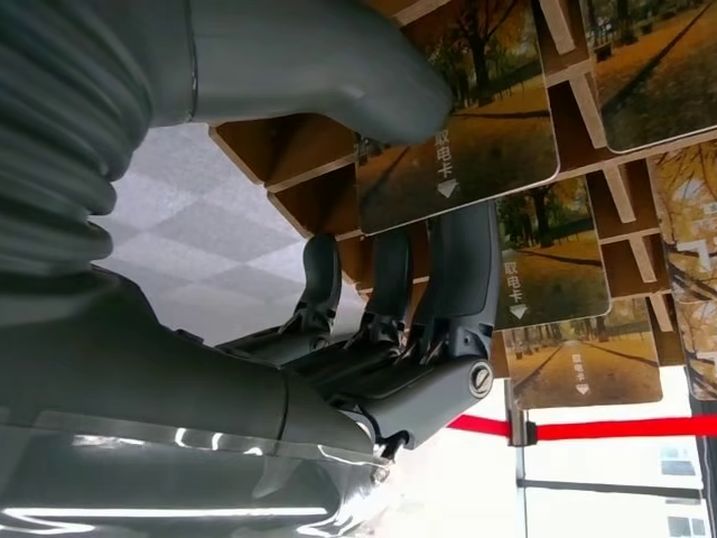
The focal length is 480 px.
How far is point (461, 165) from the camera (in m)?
0.112
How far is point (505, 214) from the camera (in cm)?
15.1
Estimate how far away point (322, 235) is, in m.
0.167
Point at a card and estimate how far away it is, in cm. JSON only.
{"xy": [582, 361], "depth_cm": 17.5}
